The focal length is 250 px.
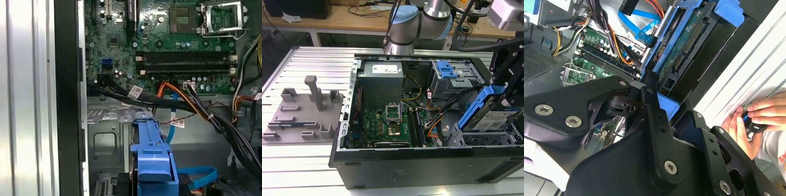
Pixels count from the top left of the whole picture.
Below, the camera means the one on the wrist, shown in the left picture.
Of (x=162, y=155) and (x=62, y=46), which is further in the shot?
(x=62, y=46)

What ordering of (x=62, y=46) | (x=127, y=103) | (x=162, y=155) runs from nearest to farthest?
(x=162, y=155)
(x=62, y=46)
(x=127, y=103)

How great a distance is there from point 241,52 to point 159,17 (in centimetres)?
15.0

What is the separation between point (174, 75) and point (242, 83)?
0.371ft

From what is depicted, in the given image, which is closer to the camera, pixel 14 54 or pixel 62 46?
pixel 62 46

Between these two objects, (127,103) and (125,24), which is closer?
(127,103)

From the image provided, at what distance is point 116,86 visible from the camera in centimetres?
32.6

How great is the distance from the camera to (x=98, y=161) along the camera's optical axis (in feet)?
1.323

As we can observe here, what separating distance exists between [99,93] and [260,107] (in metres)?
0.219

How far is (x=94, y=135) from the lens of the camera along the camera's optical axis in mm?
401

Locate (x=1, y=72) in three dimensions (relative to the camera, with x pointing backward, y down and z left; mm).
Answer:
(-393, -41, 205)

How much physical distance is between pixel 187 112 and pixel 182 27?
0.445 feet

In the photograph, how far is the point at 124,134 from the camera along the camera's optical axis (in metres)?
0.404

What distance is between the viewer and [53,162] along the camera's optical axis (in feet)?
1.335

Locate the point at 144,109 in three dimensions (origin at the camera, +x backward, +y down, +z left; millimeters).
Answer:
(-343, 16, -19)

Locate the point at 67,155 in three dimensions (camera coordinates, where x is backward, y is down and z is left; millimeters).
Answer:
(-231, 52, 58)

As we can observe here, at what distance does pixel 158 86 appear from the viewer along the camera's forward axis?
383 millimetres

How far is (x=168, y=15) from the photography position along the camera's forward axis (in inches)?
15.22

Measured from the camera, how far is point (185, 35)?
390mm

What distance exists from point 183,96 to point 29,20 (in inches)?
10.57

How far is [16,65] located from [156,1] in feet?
0.805

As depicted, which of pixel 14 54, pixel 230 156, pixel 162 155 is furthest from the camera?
pixel 14 54

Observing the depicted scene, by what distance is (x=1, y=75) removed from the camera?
1.291 feet
